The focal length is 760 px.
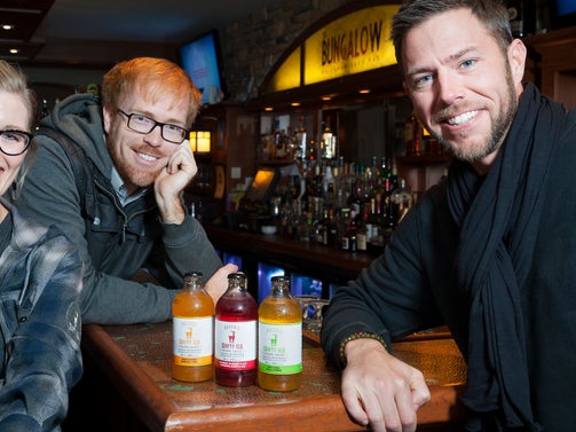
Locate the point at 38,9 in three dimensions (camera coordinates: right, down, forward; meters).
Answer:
(-2.04, -1.68, 6.03)

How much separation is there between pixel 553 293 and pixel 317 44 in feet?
15.3

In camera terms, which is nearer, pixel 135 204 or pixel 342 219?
pixel 135 204

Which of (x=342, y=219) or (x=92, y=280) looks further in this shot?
(x=342, y=219)

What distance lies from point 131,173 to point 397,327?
0.99 meters

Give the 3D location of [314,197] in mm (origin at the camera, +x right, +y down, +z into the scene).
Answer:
(197, -139, 5743)

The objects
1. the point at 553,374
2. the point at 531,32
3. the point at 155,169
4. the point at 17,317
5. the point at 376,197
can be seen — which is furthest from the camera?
the point at 376,197

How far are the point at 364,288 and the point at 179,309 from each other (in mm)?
585

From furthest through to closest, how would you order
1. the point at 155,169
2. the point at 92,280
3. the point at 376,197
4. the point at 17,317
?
the point at 376,197, the point at 155,169, the point at 92,280, the point at 17,317

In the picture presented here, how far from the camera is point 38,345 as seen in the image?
1.62 m

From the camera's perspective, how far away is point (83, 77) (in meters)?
9.84

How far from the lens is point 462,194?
5.42ft

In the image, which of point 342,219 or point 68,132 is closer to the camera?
point 68,132

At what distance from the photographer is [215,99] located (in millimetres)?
7626

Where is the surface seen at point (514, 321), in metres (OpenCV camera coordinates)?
(0.41, 0.19, 1.42)

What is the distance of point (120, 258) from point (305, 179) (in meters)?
3.64

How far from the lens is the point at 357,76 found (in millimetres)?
4866

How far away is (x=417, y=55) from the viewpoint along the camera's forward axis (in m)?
1.62

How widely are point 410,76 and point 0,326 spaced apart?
3.51 feet

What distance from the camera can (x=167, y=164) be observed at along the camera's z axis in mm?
2363

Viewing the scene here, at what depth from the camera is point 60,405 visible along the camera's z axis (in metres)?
1.60

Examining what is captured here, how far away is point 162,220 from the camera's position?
7.51 feet

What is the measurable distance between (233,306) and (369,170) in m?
3.80
